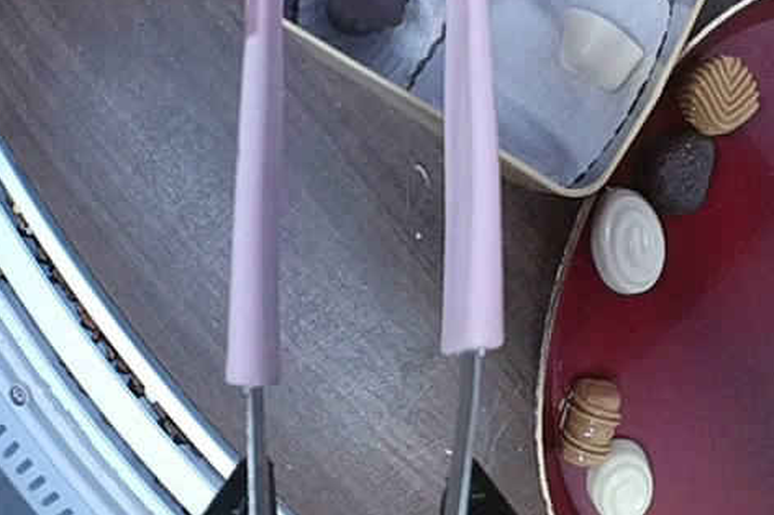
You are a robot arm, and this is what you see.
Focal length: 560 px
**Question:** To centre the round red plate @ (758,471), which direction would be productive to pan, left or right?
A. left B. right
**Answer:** B.

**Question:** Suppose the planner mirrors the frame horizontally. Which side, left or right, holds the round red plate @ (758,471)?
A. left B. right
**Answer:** A.

